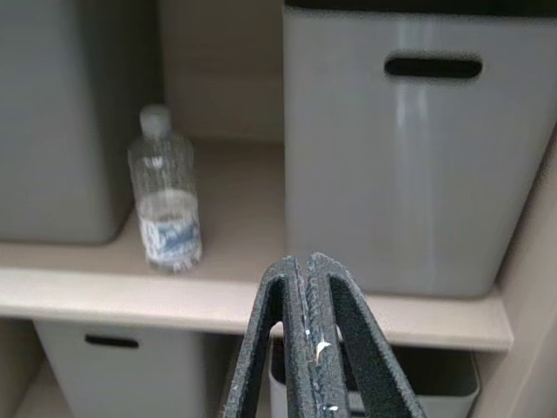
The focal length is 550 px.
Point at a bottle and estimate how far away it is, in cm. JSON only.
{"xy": [161, 154], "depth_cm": 57.1}
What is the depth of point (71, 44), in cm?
53.4
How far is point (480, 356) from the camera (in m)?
0.671
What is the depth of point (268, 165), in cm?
86.0
